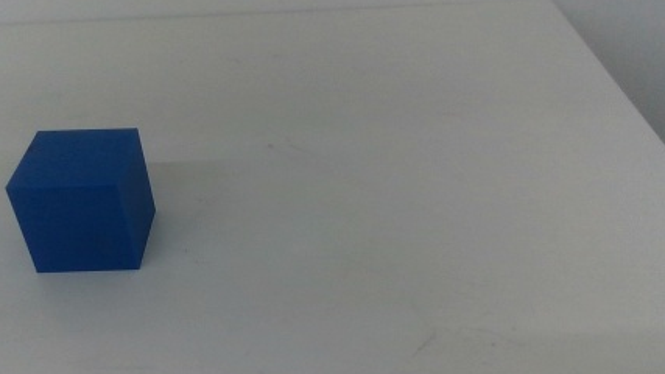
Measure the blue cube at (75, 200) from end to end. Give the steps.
Real size ≈ 7.2 cm
Edge pixels: (11, 202), (153, 198)
Apparent size = √((153 - 11)² + (202 - 198)²) = 142 px
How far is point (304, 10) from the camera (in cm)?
59.7
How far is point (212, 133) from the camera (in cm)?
45.0
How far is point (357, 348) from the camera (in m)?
0.305
